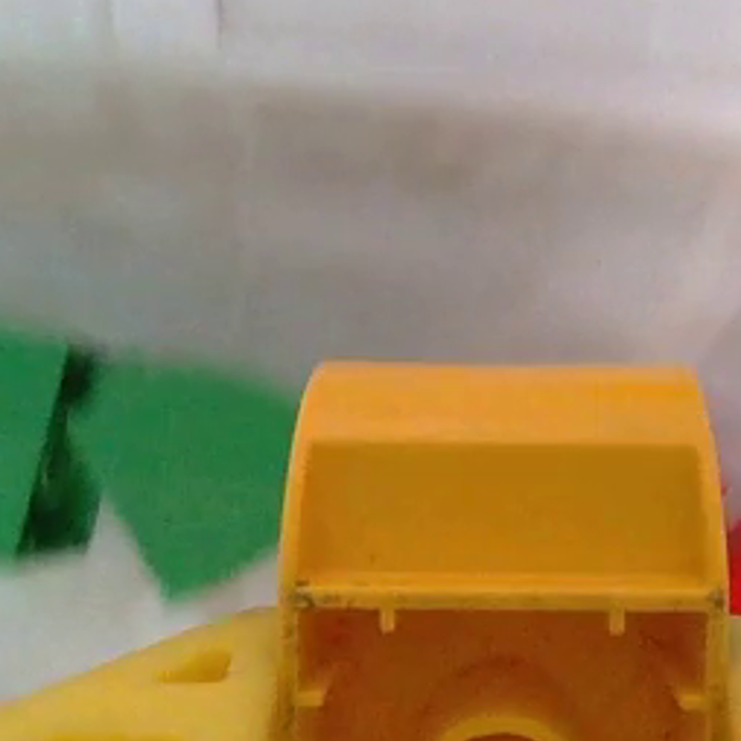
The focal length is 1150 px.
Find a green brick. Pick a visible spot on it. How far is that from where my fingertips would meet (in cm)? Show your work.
Where the fingertips would meet: pixel (500, 679), depth ≈ 9.4 cm
Green brick: pixel (182, 447), depth ≈ 15.3 cm
Forward = object depth − fingertip depth = 15.3 − 9.4 = 5.9 cm
Right of the fingertips ≈ -4.2 cm
Down from the fingertips ≈ -0.9 cm
Total distance = √(forward² + right² + down²) = √(5.9² + (-4.2)² + (-0.9)²) = 7.3 cm
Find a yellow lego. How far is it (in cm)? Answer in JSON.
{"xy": [500, 733], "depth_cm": 7.9}
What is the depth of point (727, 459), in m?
0.184
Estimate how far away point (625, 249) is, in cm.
19.1
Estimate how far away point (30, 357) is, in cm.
15.5
